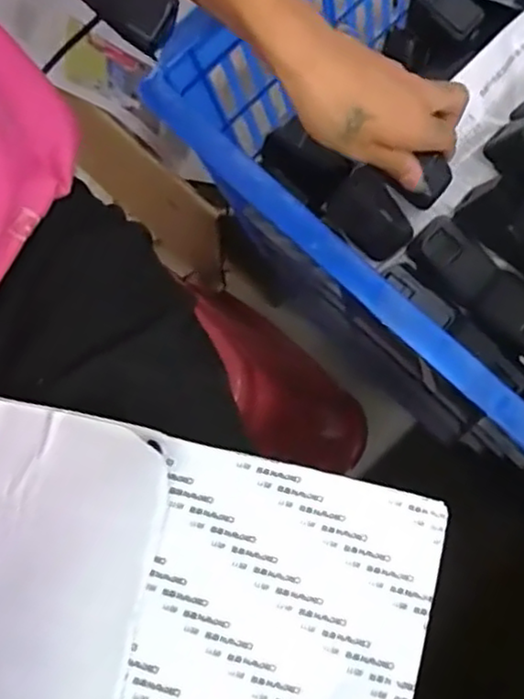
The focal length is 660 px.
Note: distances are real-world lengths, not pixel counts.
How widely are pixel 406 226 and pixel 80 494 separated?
1.006 feet

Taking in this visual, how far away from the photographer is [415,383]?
0.609 m

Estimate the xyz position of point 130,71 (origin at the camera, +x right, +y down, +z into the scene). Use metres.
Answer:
(-0.152, -0.340, 0.845)

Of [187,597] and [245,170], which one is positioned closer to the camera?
[187,597]

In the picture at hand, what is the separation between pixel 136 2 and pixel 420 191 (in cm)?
21.7

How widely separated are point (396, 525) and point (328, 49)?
0.892ft

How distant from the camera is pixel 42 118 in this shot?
1.377 feet

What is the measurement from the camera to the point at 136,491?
0.320 metres

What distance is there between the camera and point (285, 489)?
0.318 m

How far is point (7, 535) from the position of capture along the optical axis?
1.161 feet

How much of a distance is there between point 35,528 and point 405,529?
181 millimetres

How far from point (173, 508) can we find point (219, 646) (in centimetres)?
6.4

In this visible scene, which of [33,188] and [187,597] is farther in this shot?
[33,188]

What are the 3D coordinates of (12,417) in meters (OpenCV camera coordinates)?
(-0.121, 0.034, 0.363)

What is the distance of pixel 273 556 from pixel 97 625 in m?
0.085

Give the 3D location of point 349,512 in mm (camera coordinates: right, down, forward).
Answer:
(44, 77, 311)

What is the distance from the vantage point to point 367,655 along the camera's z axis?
293mm

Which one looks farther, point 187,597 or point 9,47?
point 9,47

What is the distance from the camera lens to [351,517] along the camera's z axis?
0.310 m

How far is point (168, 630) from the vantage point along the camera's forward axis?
309mm

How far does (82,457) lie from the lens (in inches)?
13.44
